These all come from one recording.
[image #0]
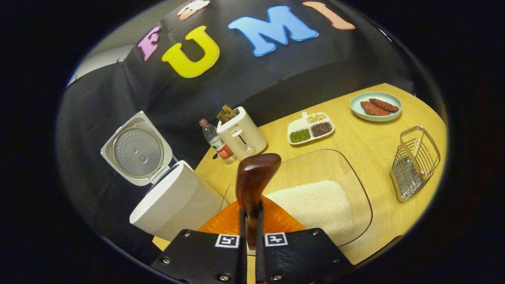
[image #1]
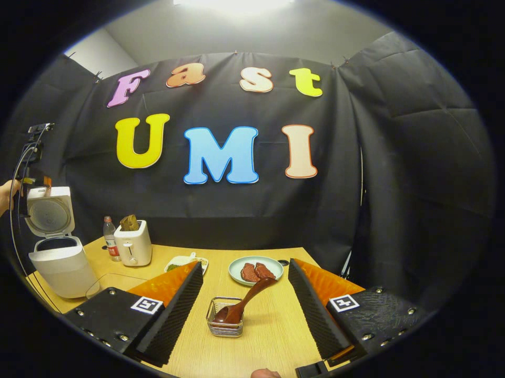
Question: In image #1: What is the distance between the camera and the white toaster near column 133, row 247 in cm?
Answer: 47.6 centimeters

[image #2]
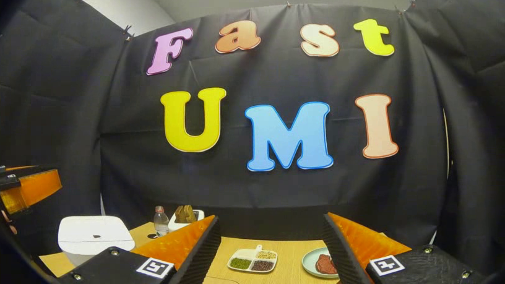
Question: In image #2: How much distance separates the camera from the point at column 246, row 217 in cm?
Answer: 77.1 centimeters

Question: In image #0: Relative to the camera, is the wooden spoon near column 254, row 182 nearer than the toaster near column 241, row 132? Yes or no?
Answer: yes

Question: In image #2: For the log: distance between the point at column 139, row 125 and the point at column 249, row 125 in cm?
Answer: 56.9 centimeters

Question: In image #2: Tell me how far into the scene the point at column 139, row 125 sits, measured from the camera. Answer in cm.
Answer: 89.2 centimeters

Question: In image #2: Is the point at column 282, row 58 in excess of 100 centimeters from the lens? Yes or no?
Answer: no

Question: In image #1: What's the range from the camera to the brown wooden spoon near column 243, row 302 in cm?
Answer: 25.7 centimeters

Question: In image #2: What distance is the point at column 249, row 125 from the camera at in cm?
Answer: 81.1 centimeters

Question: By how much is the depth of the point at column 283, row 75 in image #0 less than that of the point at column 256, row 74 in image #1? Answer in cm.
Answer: 25.4 centimeters

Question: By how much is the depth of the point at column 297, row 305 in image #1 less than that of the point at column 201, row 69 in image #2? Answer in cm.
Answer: 54.4 centimeters

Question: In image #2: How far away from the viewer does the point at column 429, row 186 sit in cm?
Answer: 57.1 centimeters

